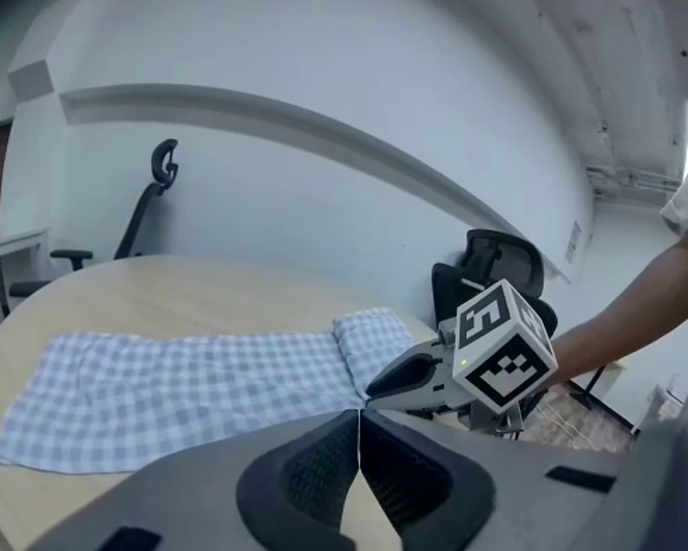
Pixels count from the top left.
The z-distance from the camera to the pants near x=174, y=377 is 18 cm.
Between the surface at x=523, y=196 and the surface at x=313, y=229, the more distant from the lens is the surface at x=523, y=196.
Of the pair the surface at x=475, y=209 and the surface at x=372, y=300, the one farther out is the surface at x=475, y=209.
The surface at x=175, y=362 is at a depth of 21 cm.
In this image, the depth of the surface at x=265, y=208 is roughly 110 cm.
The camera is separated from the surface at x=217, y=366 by 22 cm.
